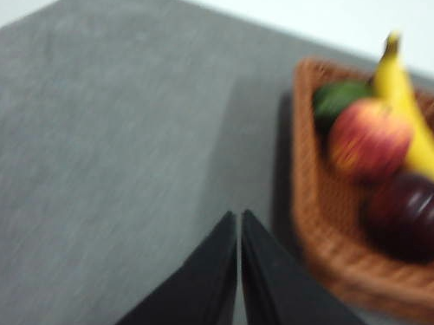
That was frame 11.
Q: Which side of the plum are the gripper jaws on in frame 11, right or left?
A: left
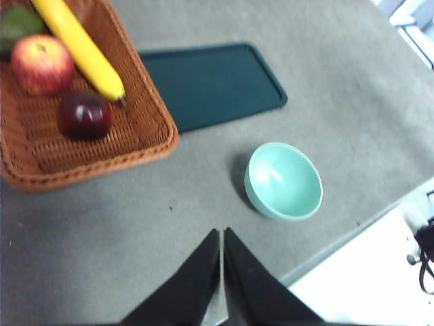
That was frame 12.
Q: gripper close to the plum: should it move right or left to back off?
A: right
